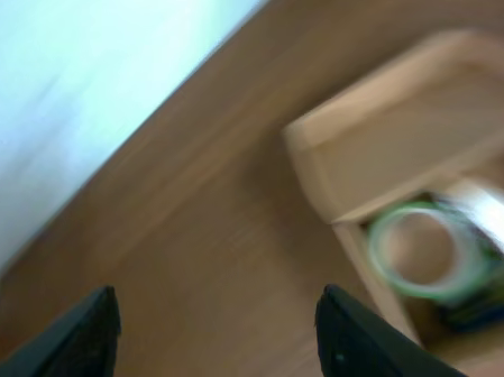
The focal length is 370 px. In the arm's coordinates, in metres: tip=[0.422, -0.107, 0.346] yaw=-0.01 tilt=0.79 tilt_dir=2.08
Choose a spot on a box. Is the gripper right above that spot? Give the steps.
Box: at (439, 113)
Spot straight below the gripper: (360, 267)
Gap right in the image ≈ 0.085 m
Gap up in the image ≈ 0.146 m
Image right, in the arm's axes = (cos(yaw), sin(yaw)) = (cos(-0.01), sin(-0.01)) = (1.000, -0.010)
Image up, in the arm's axes = (-sin(yaw), cos(yaw)) = (0.010, 1.000)
Move = gap right × image right + gap up × image up = 0.085 × (1.000, -0.010) + 0.146 × (0.010, 1.000) = (0.086, 0.145) m
Target = tip + move = (0.422, -0.107) + (0.086, 0.145) = (0.508, 0.038) m
Length of the move = √(0.086² + 0.145²) = 0.169 m
Lined up (within 0.02 m)? 0.169 ≥ 0.02, so no
